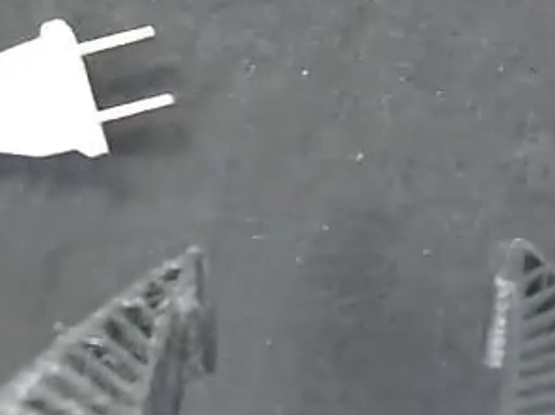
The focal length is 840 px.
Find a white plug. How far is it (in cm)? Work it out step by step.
Pixel: (28, 105)
Endpoints: (19, 45), (26, 155)
Size in pixels = sqrt((26 - 19)^2 + (155 - 45)^2) = 110 px
Physical size ≈ 2.1 cm
Distance from the camera = focal length * physical size / size in pixels = 840 * 2.1 / 110 = 16.0 cm
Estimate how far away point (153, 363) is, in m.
0.102
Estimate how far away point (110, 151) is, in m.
0.158
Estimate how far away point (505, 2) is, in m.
0.167
